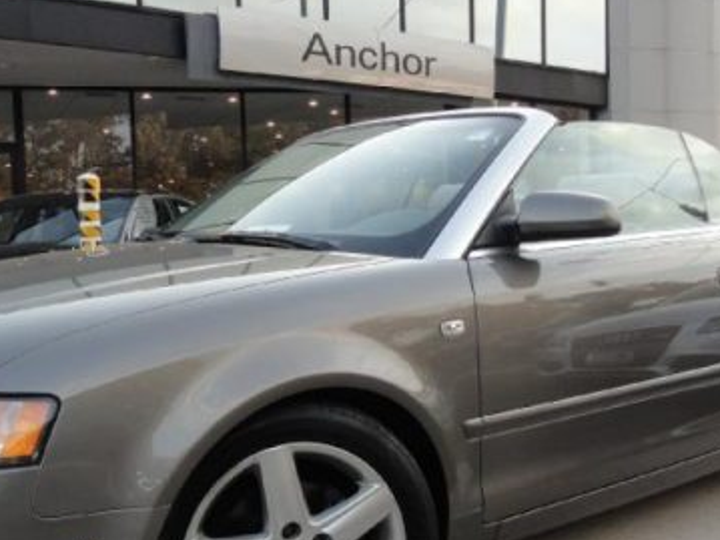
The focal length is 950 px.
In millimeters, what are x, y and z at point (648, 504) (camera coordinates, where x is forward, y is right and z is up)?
(3772, 1146, -934)

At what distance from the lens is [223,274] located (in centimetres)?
243

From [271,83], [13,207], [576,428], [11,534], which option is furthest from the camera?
[271,83]

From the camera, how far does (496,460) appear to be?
2.62 m

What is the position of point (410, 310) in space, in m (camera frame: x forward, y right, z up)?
(2.47, 0.13, -0.11)

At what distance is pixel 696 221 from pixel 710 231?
0.26ft

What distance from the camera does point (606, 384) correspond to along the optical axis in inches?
115

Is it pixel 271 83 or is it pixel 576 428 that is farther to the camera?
pixel 271 83

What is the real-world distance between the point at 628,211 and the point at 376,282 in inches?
52.1

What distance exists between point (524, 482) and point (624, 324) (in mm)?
632

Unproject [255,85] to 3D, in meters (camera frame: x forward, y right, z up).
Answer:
(13.26, -1.45, 2.55)

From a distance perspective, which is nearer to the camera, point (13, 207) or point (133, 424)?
point (133, 424)

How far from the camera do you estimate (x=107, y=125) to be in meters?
14.5

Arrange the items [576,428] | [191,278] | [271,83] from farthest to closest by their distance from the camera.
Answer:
[271,83], [576,428], [191,278]

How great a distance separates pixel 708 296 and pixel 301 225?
1444 mm

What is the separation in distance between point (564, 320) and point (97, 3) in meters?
10.0

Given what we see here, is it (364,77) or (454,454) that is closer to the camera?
(454,454)

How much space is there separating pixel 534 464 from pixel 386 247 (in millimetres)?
757

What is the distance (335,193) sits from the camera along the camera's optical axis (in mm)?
3148

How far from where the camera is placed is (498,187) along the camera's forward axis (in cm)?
288

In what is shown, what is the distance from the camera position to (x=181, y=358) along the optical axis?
6.76ft

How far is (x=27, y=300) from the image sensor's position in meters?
2.26

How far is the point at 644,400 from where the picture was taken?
3.04 m
